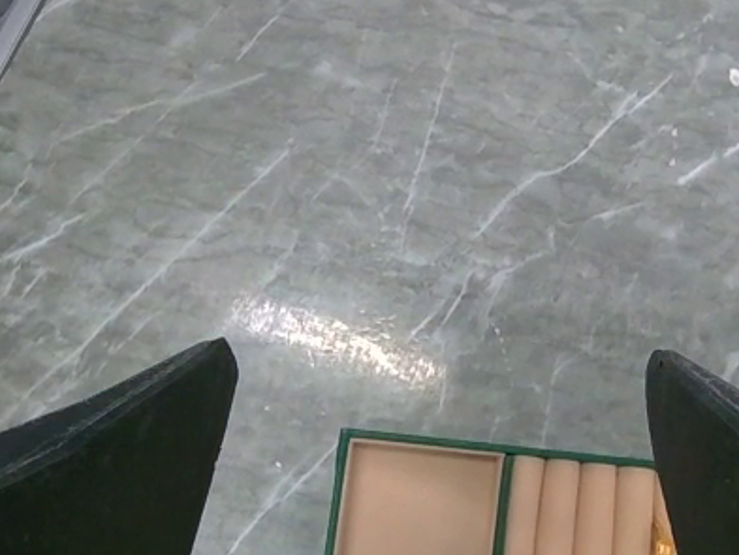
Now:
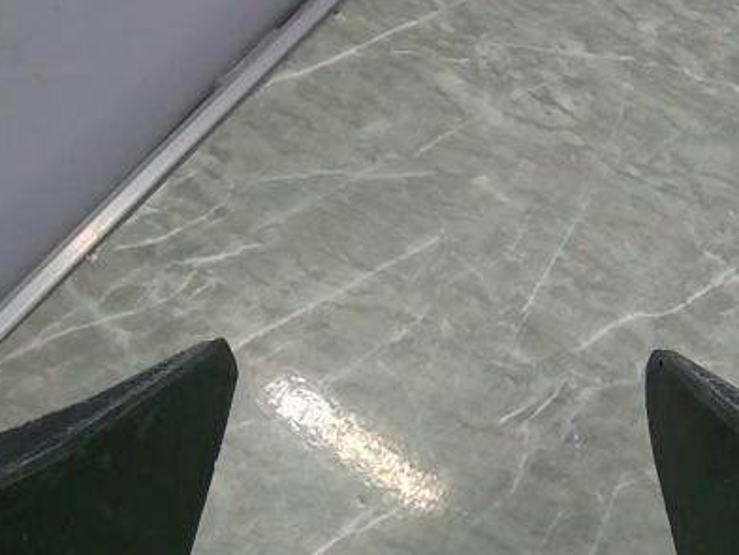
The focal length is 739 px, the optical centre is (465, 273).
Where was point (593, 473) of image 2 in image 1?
[524, 364]
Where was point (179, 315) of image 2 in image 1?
[14, 321]
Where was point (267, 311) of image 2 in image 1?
[115, 288]
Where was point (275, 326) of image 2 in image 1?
[128, 303]
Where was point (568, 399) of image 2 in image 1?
[479, 292]
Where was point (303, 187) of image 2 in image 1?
[116, 133]
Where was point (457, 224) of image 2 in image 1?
[307, 128]
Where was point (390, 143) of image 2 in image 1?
[204, 53]
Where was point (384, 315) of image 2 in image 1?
[249, 255]
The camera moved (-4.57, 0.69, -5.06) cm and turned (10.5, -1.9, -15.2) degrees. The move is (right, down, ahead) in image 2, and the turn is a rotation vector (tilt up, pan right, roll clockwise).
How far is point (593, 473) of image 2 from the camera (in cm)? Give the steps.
Match in image 1: (524, 364)
Lens distortion: small
Corrected for the turn = (524, 364) rotated by (-10.5, 1.9, 15.2) degrees = (506, 522)
Disparity in x = 506 - 593 = -87 px
Pixels from centre = 506 - 465 = 41 px
Depth = (focal length × move right - pixels from centre × move ahead) / disparity = (739 × (-4.57) - 41 × (-5.06)) / (-87) = (-3377.23 - (-207.46)) / (-87) = -3169.77 / (-87) = 36.4 cm
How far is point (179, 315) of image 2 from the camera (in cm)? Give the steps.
Match in image 1: (14, 321)
Lens distortion: small
Corrected for the turn = (14, 321) rotated by (-10.5, 1.9, 15.2) degrees = (26, 338)
Disparity in x = 26 - 179 = -153 px
Pixels from centre = 26 - 465 = -439 px
Depth = (focal length × move right - pixels from centre × move ahead) / disparity = (739 × (-4.57) - (-439) × (-5.06)) / (-153) = (-3377.23 - 2221.34) / (-153) = -5598.57 / (-153) = 36.6 cm
